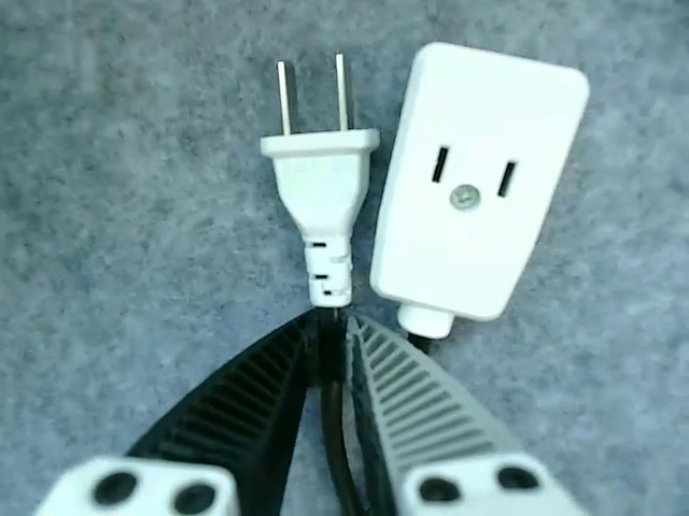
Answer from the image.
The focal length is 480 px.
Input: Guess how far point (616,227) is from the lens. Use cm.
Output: about 9.9 cm
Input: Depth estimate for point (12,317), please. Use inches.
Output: about 4.6 in
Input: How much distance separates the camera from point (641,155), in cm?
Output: about 9.6 cm
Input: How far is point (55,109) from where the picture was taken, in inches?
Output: about 4.1 in
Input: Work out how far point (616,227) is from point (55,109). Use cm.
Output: about 11.9 cm
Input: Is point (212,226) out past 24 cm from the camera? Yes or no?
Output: no
